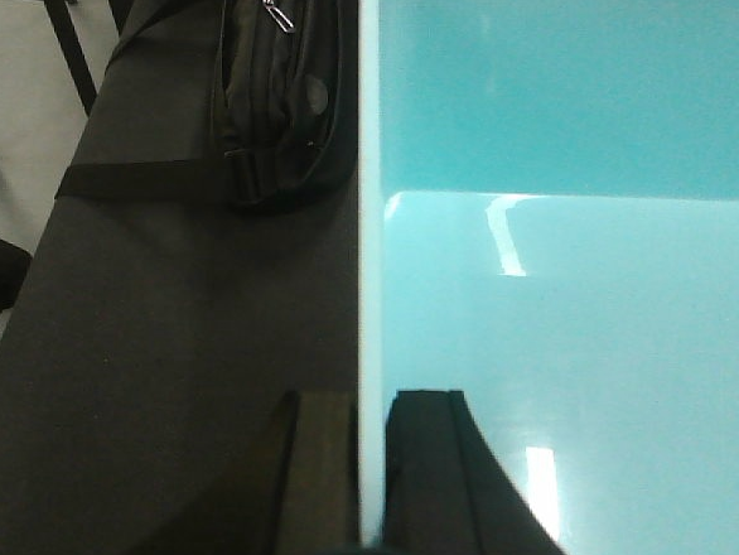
Depth of the blue bin at (578, 293) from the viewer? Reply in plain English.
The camera sees the blue bin at (578, 293) at a depth of 209 mm.

Need the farther of the surface at (28, 497) and the surface at (122, 362) from the camera. Reply in plain English.
Between the surface at (122, 362) and the surface at (28, 497), the one that lies farther from the camera is the surface at (122, 362).

Is the surface at (643, 241) set back farther from the camera than the surface at (327, 420)?
yes

